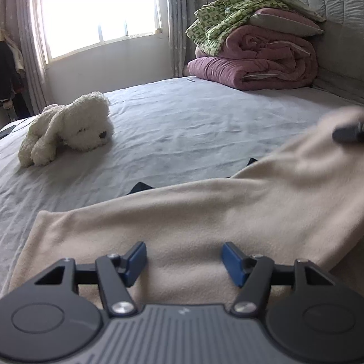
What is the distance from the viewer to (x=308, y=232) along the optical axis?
0.139 m

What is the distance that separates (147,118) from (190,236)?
0.453 m

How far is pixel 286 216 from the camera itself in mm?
159

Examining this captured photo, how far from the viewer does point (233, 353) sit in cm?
3.8

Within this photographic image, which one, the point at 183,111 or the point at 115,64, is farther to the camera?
the point at 115,64

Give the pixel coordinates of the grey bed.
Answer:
[186,117]

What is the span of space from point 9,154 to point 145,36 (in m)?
2.019

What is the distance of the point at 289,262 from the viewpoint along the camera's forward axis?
12.4cm

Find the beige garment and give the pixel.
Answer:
(214, 212)

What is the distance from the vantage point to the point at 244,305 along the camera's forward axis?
0.194 ft

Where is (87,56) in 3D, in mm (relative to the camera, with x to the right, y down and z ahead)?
(-1050, -1416, 1854)

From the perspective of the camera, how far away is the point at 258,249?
0.139 metres

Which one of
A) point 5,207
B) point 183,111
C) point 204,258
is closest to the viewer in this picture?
point 204,258

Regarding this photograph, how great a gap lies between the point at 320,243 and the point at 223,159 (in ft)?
0.673

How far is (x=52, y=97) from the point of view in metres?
1.951

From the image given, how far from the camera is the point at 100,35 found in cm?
184.4

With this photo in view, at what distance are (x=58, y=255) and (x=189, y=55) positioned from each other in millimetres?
2328

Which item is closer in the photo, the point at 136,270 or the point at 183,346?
the point at 183,346

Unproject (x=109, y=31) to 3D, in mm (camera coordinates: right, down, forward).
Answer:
(-840, -1766, 1871)
